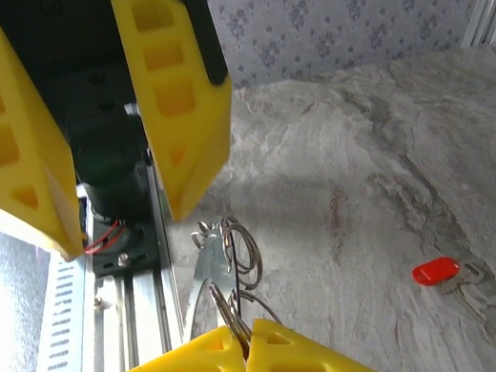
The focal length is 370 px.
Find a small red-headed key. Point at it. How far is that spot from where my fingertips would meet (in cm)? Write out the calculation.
Where the fingertips would meet: pixel (244, 343), depth: about 9.3 cm
Small red-headed key: pixel (444, 273), depth: about 35.8 cm
Ahead = object depth - fingertip depth = 35.8 - 9.3 = 26.5 cm
Right of the fingertips: about 19.5 cm
Down from the fingertips: about 3.3 cm
Straight-line distance = sqrt(ahead^2 + right^2 + down^2) = sqrt(26.5^2 + 19.5^2 + 3.3^2) = 33.1 cm
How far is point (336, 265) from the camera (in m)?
0.381
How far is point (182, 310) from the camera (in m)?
0.357
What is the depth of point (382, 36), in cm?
75.4
